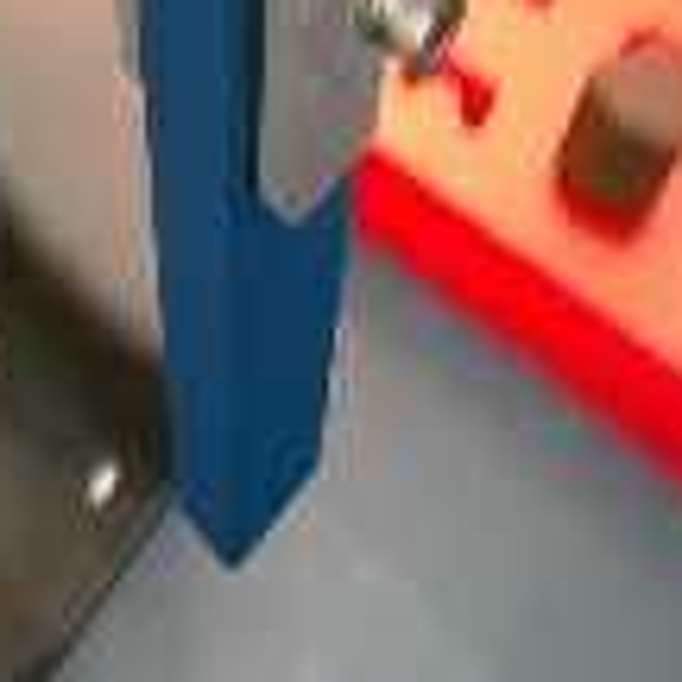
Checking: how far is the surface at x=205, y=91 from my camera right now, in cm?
About 13.7 centimeters.

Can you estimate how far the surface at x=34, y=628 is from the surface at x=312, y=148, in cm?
About 27.8 centimeters.

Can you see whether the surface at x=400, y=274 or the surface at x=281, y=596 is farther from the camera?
The surface at x=400, y=274.

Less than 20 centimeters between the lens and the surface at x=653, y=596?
No.

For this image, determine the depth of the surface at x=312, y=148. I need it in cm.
About 13.7 centimeters.

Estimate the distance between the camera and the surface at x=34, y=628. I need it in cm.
About 36.9 centimeters.

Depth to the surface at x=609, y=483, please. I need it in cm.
About 45.0 centimeters.

